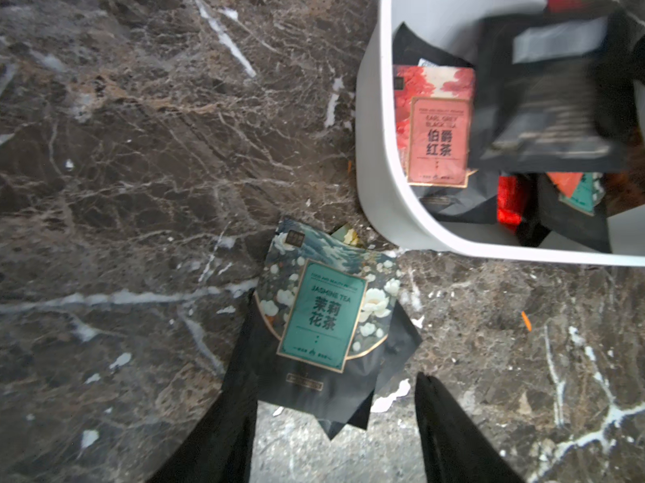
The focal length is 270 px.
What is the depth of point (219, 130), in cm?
16.0
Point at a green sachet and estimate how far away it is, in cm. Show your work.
Location: (323, 313)
Endpoints: (250, 302), (384, 343)
Size in pixels = √((384 - 250)² + (343 - 302)²) = 140 px
Actual size ≈ 7.7 cm
Distance = focal length · actual size / size in pixels = 270 · 7.7 / 140 = 14.8 cm
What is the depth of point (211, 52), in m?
0.166
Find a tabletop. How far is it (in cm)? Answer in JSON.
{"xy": [108, 188], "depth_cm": 13.7}
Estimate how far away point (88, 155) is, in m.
0.136
